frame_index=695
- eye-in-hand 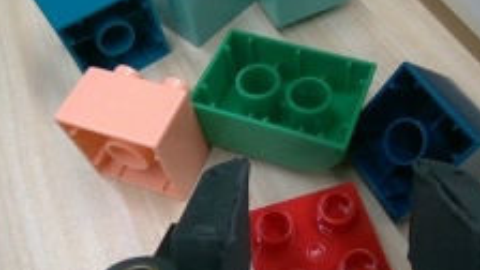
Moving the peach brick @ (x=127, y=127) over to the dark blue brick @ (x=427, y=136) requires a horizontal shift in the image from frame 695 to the right.
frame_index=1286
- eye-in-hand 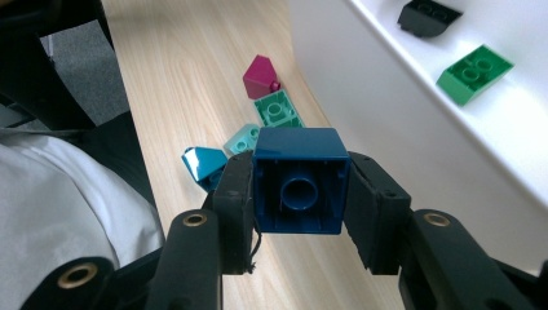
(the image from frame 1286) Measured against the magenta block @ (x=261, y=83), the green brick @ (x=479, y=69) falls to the right in the image.
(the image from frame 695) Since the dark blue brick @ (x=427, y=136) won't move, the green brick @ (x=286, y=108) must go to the right in the image to meet it.
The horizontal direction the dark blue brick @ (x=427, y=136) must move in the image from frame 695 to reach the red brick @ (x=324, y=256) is left.
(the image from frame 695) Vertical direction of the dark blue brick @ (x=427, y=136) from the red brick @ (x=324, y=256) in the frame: up
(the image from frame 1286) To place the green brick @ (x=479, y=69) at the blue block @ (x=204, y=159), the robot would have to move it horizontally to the left in the image.
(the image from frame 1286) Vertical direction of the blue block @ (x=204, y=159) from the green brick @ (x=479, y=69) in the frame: down
